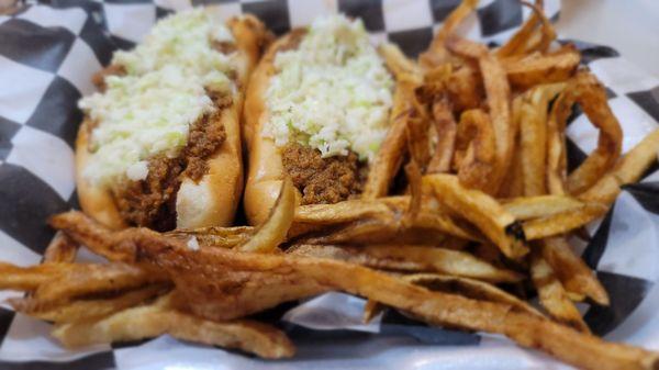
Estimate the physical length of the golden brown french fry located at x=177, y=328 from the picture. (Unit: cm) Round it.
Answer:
It measures roughly 8 cm.
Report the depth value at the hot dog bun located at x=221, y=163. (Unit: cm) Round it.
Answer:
It's about 34 cm away.
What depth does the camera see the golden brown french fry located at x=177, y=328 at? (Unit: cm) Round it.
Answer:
It's roughly 27 cm from the lens.
